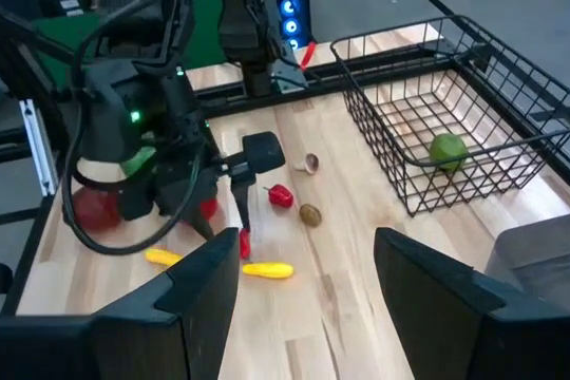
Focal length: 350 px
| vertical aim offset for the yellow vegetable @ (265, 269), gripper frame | 176 millimeters down. |
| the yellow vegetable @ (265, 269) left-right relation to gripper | Left. |
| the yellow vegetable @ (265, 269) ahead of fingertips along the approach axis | 248 millimeters. |
